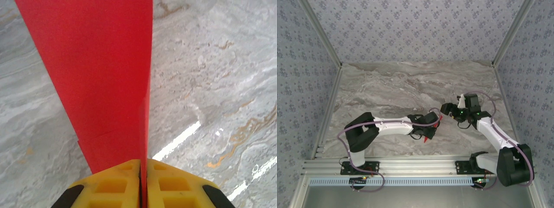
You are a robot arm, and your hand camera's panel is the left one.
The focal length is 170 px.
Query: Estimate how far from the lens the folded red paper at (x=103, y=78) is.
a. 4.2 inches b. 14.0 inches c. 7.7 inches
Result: a.
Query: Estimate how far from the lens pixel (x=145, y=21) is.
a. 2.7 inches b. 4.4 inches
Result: b.
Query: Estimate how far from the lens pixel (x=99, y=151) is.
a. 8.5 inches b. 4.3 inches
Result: b.
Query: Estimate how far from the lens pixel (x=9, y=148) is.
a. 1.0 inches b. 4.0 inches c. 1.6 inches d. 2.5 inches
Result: b.
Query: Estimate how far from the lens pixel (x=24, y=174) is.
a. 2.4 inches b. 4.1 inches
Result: b.
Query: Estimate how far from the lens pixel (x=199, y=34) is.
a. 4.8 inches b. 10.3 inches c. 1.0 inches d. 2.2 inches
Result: a.
